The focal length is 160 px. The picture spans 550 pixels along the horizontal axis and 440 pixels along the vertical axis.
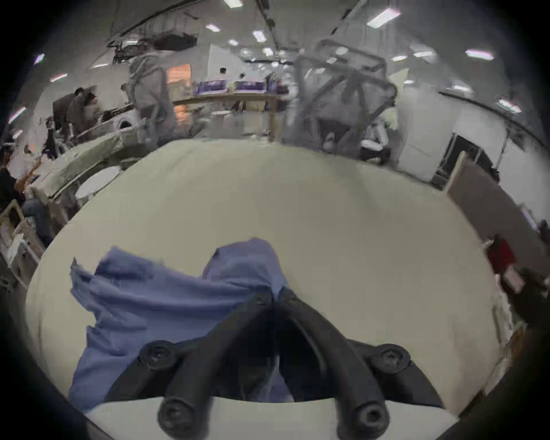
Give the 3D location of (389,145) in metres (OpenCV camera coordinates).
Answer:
(2.381, -1.568, 2.623)

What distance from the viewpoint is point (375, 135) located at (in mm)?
2387

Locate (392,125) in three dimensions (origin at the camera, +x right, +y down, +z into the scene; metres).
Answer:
(2.329, -1.895, 2.327)

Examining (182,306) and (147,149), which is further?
(147,149)

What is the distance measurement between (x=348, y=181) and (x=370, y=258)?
1.174ft

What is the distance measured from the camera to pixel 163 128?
957 mm

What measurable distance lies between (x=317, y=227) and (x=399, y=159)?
10.380ft

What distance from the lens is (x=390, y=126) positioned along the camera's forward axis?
236.0 cm

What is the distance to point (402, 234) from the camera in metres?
0.378

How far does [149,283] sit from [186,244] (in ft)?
0.365

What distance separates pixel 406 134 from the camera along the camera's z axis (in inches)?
80.25

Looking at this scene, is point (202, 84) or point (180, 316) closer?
point (180, 316)

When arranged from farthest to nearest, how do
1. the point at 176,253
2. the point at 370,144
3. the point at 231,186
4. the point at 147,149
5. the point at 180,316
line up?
the point at 370,144 > the point at 147,149 > the point at 231,186 > the point at 176,253 > the point at 180,316

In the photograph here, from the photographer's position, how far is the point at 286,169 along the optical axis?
0.570 metres

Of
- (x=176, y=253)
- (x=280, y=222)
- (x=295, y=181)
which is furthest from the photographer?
(x=295, y=181)

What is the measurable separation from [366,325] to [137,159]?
217.2 cm

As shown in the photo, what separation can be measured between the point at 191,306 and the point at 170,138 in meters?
1.379

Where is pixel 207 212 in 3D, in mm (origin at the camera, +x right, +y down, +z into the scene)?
(-156, -17, 353)

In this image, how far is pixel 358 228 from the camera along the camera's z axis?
1.227ft

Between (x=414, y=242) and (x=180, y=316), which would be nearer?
(x=180, y=316)

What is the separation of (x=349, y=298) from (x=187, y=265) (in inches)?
11.06

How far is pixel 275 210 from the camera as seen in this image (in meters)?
0.385

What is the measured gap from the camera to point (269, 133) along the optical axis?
1.489 m
